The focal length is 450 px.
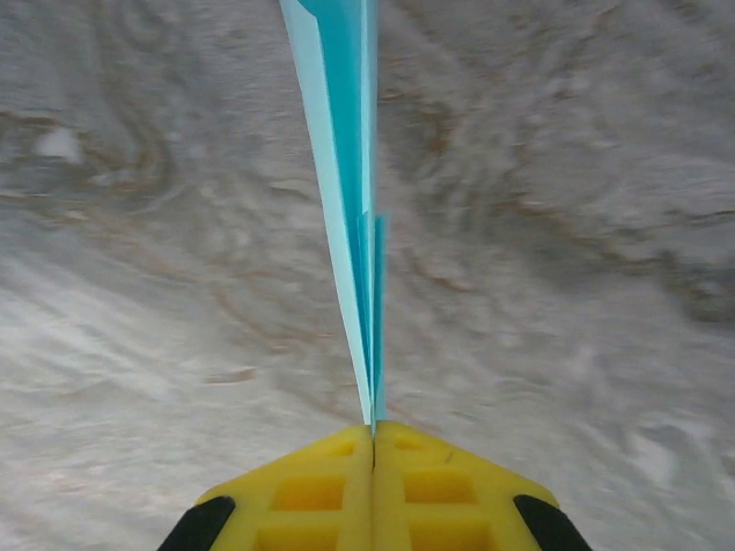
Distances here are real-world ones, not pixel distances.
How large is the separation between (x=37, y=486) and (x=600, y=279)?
12.39 inches

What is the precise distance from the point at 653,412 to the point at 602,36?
22.4cm

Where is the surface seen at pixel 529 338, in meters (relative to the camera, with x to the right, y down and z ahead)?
(0.090, 0.035, 0.252)

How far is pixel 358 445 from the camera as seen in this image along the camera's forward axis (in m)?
0.081

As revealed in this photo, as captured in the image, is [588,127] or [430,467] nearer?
[430,467]

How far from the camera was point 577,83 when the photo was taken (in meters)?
0.265

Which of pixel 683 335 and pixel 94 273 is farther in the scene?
pixel 683 335

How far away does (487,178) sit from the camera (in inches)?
10.06

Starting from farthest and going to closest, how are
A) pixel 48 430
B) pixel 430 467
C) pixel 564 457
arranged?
pixel 564 457, pixel 48 430, pixel 430 467

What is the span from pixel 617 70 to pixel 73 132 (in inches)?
12.17

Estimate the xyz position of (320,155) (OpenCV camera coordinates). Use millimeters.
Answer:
(-25, -64, 243)

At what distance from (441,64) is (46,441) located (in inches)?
11.33

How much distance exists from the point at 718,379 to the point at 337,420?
22.4 cm

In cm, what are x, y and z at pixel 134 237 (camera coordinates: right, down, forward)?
(-12.0, -1.9, 23.3)

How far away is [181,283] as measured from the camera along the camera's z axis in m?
0.234

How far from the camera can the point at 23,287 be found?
225mm

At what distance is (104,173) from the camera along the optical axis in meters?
0.233

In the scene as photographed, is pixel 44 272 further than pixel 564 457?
No

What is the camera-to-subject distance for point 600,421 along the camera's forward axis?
25.3 cm

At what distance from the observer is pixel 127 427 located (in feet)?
0.741

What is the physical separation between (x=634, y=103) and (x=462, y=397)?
0.666ft

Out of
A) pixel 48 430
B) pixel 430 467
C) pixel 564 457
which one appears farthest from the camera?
pixel 564 457

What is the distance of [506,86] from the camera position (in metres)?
0.261
